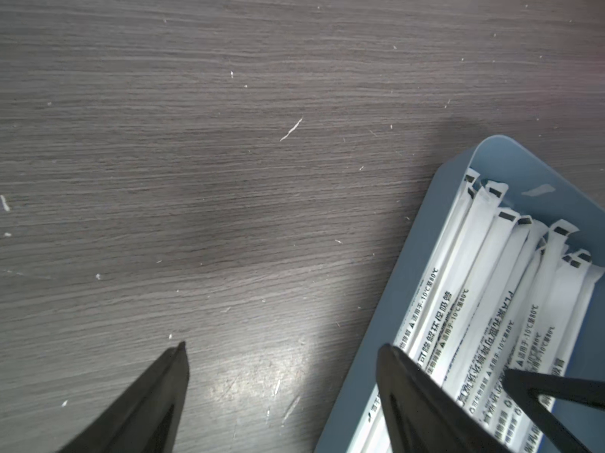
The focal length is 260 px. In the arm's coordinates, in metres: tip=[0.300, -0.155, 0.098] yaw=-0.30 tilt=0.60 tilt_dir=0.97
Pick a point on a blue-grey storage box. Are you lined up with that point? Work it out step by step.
Blue-grey storage box: pixel (500, 158)
Going straight down, the gripper lands at: (252, 310)
Gap right in the picture ≈ 0.180 m
Gap up in the picture ≈ 0.101 m
Picture right, in the arm's axes = (cos(yaw), sin(yaw)) = (cos(-0.30), sin(-0.30)) = (0.955, -0.296)
Picture up, in the arm's axes = (-sin(yaw), cos(yaw)) = (0.296, 0.955)
Move = gap right * picture right + gap up * picture up = 0.180 * (0.955, -0.296) + 0.101 * (0.296, 0.955) = (0.202, 0.043) m
New position = tip + move = (0.300, -0.155) + (0.202, 0.043) = (0.502, -0.112) m
Distance to move = sqrt(0.202^2 + 0.043^2) = 0.207 m
Lined up (within 0.02 m)? 0.207 >= 0.02, so no
